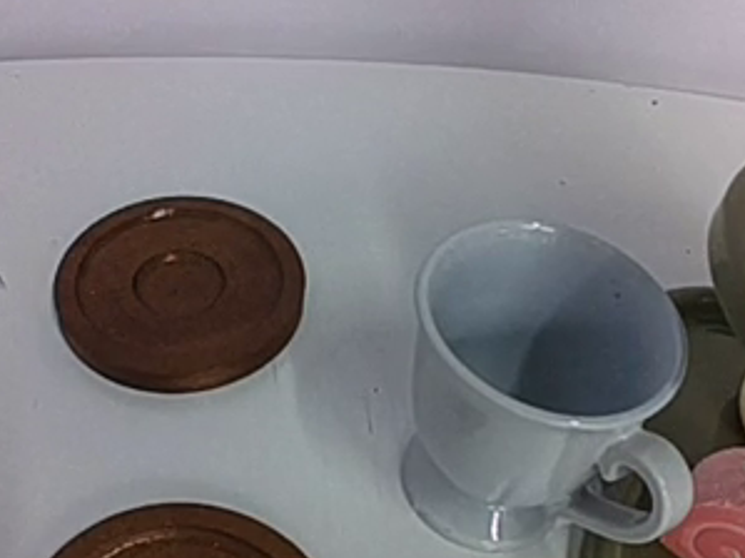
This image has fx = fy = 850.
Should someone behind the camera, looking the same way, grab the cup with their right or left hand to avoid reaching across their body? Right
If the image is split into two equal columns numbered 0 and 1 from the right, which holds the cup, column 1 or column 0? Column 0
